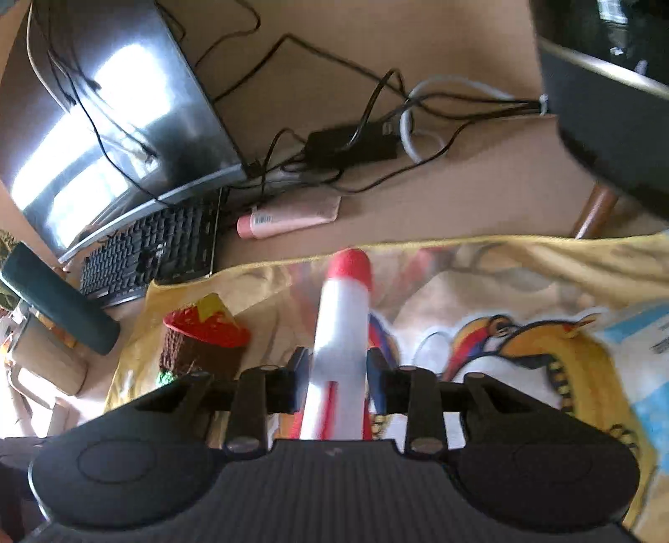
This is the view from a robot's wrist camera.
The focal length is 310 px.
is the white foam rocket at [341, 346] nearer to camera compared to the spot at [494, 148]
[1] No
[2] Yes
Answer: [2]
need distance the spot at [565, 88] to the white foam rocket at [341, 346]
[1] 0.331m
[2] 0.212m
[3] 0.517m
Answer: [2]
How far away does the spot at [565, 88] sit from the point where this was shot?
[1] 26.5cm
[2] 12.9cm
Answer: [2]
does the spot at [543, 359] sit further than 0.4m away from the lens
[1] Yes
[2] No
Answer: [2]
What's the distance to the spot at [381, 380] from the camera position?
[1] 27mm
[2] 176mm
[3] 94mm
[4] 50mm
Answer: [3]
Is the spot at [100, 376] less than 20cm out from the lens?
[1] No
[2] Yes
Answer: [1]
